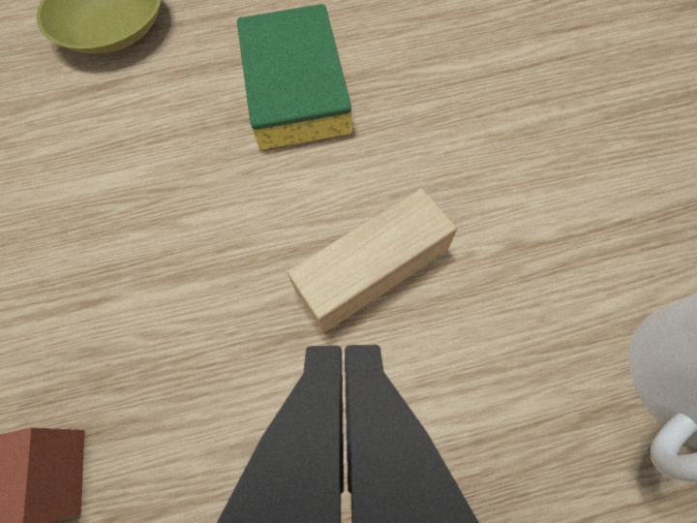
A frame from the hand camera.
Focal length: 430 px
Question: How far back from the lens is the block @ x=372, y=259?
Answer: Close to 24 cm.

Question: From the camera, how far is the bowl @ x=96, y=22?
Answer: Close to 36 cm.

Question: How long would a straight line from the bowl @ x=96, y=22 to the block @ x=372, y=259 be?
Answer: That's roughly 33 cm.

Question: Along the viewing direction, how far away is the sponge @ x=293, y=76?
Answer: Approximately 30 cm.

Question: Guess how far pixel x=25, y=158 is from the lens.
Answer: Looks like 31 cm.

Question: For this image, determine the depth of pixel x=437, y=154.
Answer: Somewhere near 30 cm.

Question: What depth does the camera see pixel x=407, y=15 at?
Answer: I'd say 36 cm.

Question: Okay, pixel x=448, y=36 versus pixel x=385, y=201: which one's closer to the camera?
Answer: Pixel x=385, y=201 is nearer.

